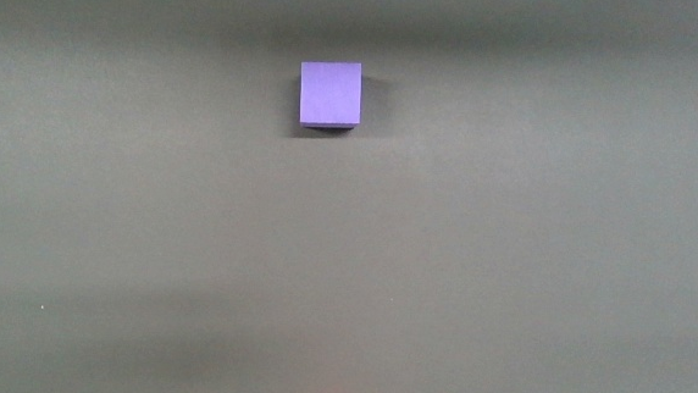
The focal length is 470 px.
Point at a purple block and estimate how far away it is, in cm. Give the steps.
Position in the image: (330, 94)
Edge pixels: (330, 62), (330, 127)
Size in pixels = 127 − 62 = 65 px
True size ≈ 6.4 cm
Distance = focal length × true size / size in pixels = 470 × 6.4 / 65 = 46.3 cm
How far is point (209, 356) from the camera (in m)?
0.592
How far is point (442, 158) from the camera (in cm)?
54.7
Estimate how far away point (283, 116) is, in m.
0.541
